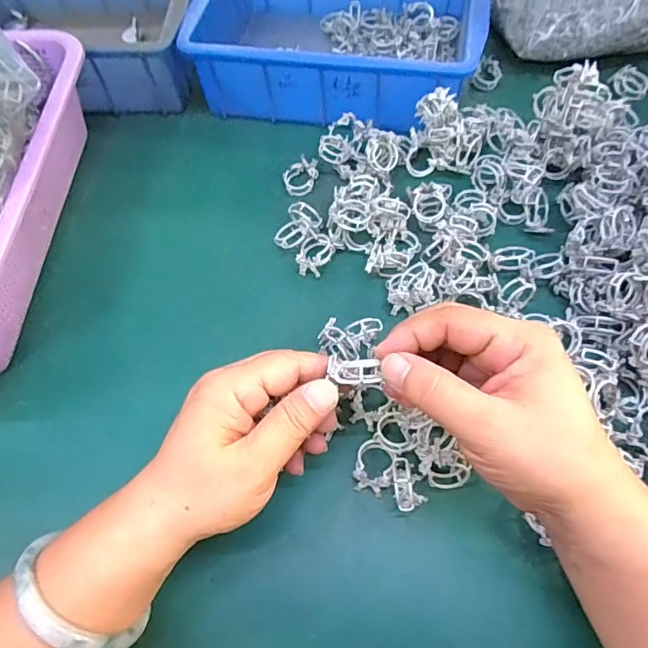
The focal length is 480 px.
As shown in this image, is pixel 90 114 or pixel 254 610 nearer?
pixel 254 610

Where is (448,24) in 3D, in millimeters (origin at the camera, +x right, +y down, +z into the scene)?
(119, -286, 460)

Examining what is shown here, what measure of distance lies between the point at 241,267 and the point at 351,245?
8.7cm

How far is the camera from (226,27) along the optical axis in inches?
18.00

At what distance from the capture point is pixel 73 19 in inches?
20.71

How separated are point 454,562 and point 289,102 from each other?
0.374 metres

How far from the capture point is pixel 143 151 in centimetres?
44.4

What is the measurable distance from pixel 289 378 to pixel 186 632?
15.5 centimetres

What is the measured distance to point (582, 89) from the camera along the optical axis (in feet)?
1.168

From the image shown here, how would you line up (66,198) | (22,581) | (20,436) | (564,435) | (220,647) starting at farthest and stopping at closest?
(66,198) > (20,436) > (220,647) > (22,581) > (564,435)

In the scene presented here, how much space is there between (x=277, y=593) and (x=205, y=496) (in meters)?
0.099

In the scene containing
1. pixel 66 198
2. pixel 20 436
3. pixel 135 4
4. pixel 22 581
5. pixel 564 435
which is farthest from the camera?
pixel 135 4

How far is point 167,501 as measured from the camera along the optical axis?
0.702 feet

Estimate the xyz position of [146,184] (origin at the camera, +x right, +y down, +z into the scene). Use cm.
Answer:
(-15.6, -12.2, 42.1)

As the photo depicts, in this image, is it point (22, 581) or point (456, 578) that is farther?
point (456, 578)

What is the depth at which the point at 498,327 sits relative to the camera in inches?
8.28

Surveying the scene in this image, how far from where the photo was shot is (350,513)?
287 mm

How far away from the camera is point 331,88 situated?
401mm

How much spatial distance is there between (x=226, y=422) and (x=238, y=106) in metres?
0.328

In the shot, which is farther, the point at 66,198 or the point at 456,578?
the point at 66,198

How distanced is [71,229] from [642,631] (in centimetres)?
44.3

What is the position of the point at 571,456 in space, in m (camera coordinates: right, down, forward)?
(0.099, 0.053, 0.191)

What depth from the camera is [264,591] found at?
271 mm
